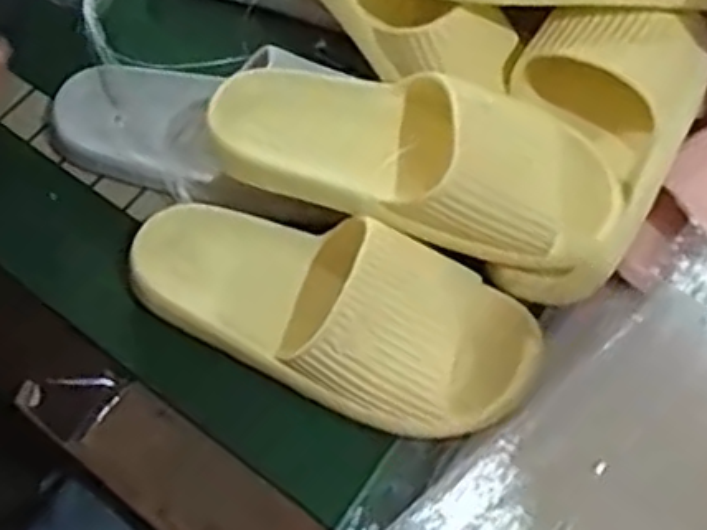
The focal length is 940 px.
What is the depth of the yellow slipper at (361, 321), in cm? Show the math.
Edge pixels: (149, 216), (521, 402)
True size parallel to the image plane ≈ 25.3 cm
Apparent size = √((521 − 149)² + (402 − 216)²) = 416 px
Depth = focal length × true size / apparent size = 940 × 25.3 / 416 = 57.2 cm
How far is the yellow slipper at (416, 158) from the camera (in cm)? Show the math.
Edge pixels: (215, 92), (611, 216)
True size parallel to the image plane ≈ 25.5 cm
Apparent size = √((611 − 215)² + (216 − 92)²) = 415 px
Depth = focal length × true size / apparent size = 940 × 25.5 / 415 = 57.8 cm
